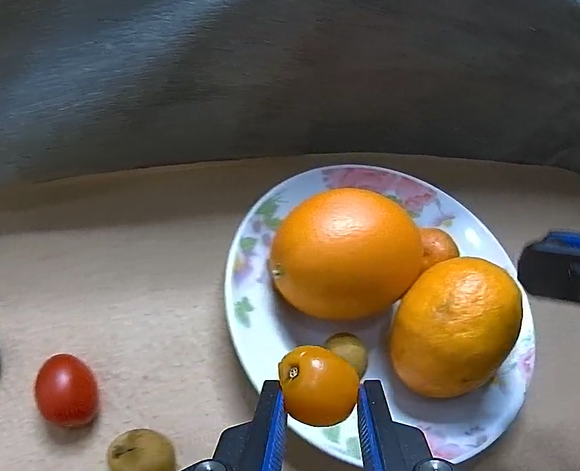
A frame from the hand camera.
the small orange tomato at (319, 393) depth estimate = 11cm.
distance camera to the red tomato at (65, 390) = 15cm.
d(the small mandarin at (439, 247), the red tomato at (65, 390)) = 20cm.
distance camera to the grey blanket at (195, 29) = 16cm.
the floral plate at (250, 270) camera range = 20cm.
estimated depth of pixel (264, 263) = 21cm.
